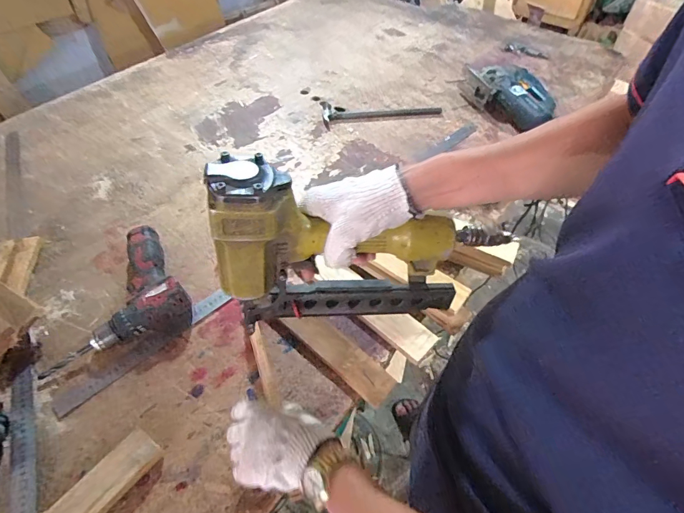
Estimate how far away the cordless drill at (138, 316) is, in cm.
66.9
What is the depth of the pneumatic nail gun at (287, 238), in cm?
44.6
